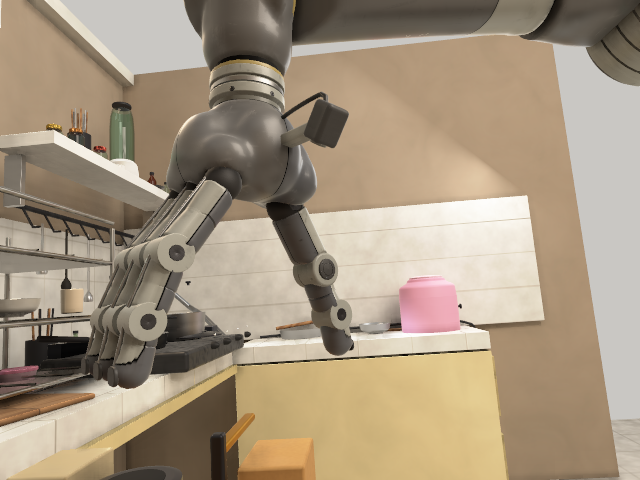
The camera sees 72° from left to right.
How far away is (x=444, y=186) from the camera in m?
2.71

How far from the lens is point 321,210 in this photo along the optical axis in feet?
9.03

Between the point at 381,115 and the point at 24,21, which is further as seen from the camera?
the point at 381,115

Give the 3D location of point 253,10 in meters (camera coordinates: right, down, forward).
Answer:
(-0.049, -0.171, 0.324)

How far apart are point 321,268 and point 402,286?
2107 mm

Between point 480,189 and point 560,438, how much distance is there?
58.94 inches

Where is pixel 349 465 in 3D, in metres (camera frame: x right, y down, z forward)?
(0.140, 1.069, 2.069)

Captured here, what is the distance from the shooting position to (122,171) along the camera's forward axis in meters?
2.06

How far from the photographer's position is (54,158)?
1743 mm

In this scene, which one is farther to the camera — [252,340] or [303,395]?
[252,340]

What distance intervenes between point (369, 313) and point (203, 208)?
7.891ft

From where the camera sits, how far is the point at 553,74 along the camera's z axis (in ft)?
9.01

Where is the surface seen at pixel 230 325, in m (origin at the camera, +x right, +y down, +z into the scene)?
(-0.546, 0.521, 2.662)

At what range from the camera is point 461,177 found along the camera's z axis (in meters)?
2.71

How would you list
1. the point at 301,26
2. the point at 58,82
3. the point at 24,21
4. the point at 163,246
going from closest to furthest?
the point at 163,246, the point at 301,26, the point at 24,21, the point at 58,82

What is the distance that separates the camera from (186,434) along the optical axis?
2639 millimetres

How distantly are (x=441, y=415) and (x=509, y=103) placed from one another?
1922 mm

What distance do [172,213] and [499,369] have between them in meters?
2.64

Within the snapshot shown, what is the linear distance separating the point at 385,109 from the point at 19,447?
99.96 inches

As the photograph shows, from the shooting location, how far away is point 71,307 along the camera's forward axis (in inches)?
53.98

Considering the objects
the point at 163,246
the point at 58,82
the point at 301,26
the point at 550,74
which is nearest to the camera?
the point at 163,246

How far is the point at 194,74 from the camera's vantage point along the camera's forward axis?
2946 millimetres

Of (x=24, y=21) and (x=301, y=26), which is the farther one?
(x=24, y=21)
